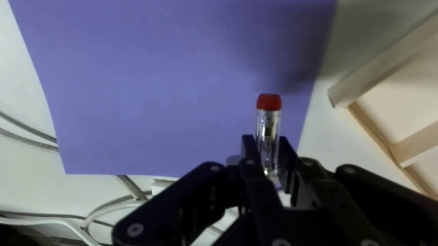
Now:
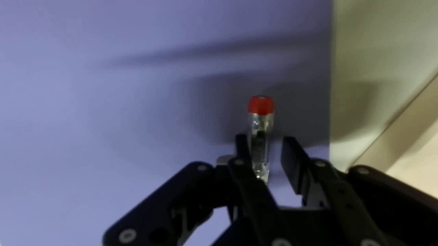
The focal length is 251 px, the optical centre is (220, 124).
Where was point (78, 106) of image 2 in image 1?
out of view
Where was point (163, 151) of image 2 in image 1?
[180, 35]
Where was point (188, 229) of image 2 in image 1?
on the gripper
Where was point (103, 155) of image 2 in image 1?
[130, 27]
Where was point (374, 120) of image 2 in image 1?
[363, 49]
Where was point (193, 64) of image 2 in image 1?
out of view
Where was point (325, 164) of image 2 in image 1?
on the gripper
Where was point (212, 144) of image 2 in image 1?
[221, 38]
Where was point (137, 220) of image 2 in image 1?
on the gripper
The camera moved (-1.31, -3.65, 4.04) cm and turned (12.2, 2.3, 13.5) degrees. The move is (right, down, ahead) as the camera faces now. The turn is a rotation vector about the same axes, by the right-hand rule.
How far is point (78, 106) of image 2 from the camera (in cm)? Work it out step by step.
Same point in image 1: out of view, so can't triangulate
Depth by eye ~ 15.9 cm
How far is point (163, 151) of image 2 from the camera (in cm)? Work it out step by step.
Same point in image 1: (180, 35)
Lens distortion: small
Corrected for the turn = (180, 35) rotated by (-12.2, -2.3, -13.5) degrees = (159, 103)
Disparity in y = 103 - 151 = -48 px
Pixels from centre = 103 - 124 = -21 px
Depth = (focal length * move down - pixels from centre * move ahead) / disparity = (251 * (-3.65) - (-21) * 4.04) / (-48) = (-916.15 - (-84.84)) / (-48) = -831.31 / (-48) = 17.3 cm
